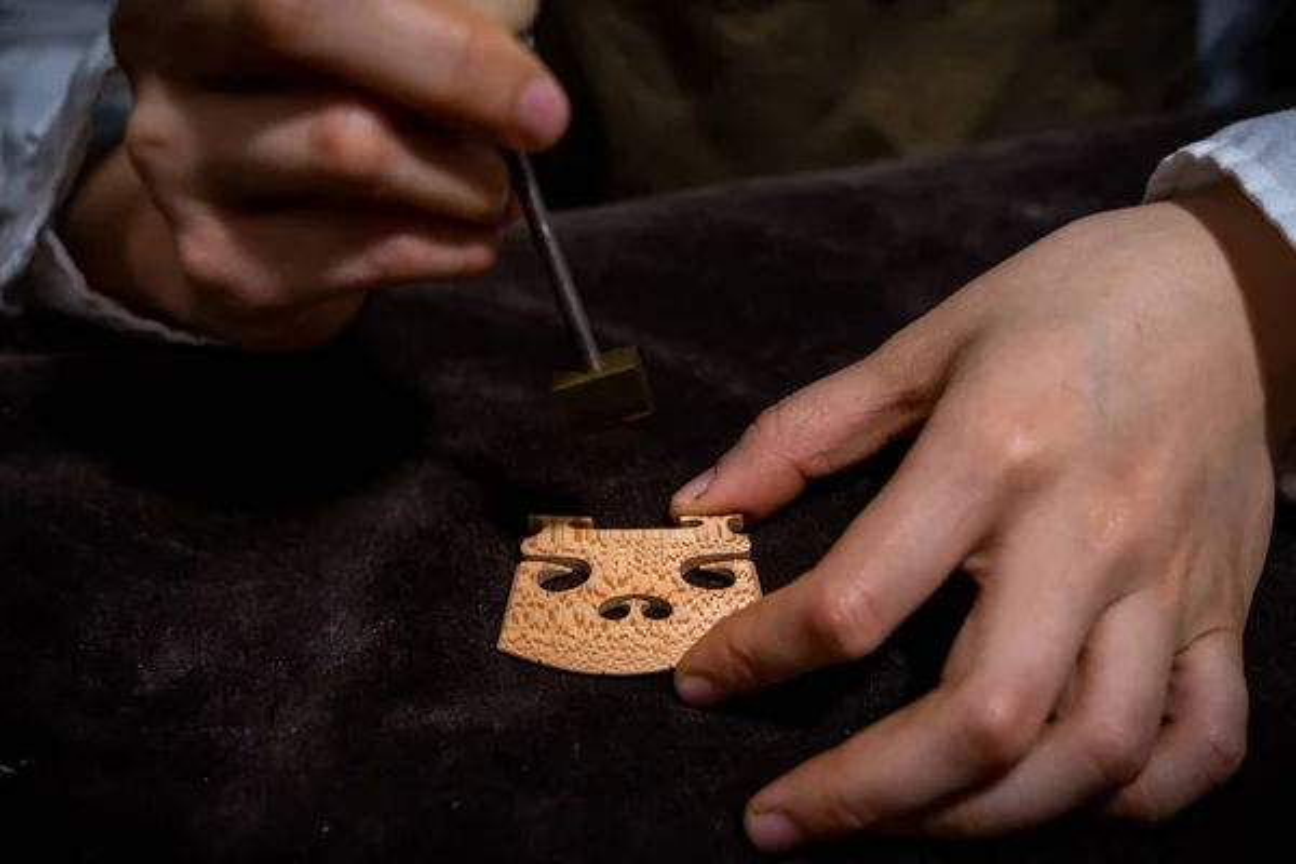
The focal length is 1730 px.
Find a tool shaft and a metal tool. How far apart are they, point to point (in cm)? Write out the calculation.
Tool shaft: pixel (556, 264), depth: about 31.7 cm
Metal tool: pixel (601, 370), depth: about 31.5 cm
Gap across the image: about 2.1 cm
Depth gap = 31.7 - 31.5 = 0.2 cm
Straight-line distance = sqrt(gap across the image^2 + depth gap^2) = sqrt(2.1^2 + 0.2^2) = 2.1 cm
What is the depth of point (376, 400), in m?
0.383
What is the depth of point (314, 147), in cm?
29.8
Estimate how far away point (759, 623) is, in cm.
30.1
